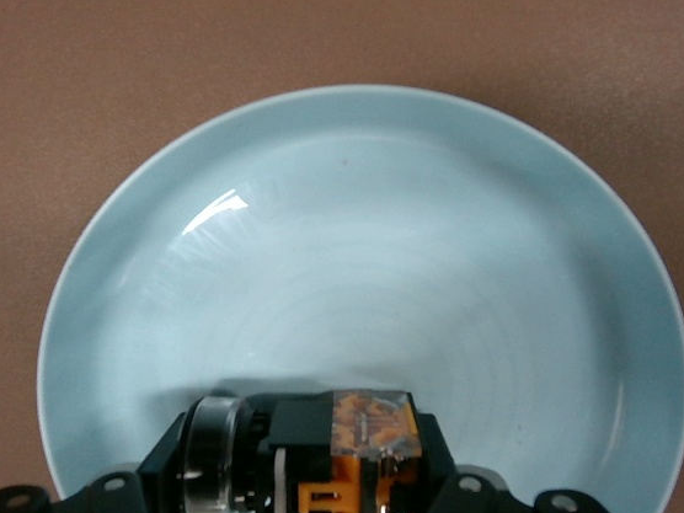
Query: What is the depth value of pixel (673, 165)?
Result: The distance between the lens and pixel (673, 165) is 5.6 inches.
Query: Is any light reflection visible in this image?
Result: Yes, a bright white reflection appears on the glossy surface toward the upper left.
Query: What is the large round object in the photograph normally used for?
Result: Serving or holding food.
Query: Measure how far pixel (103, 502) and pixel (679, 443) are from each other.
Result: From pixel (103, 502) to pixel (679, 443) it is 5.8 inches.
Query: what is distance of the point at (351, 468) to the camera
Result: The point at (351, 468) lies at roughly 4.7 inches from the camera.
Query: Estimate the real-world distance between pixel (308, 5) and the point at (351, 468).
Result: Between pixel (308, 5) and the point at (351, 468), the distance is 4.9 inches.
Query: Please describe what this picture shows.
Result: The picture shows an empty, glossy pale blue plate on a brown surface, with a black and orange mechanical device partly visible at the bottom edge.
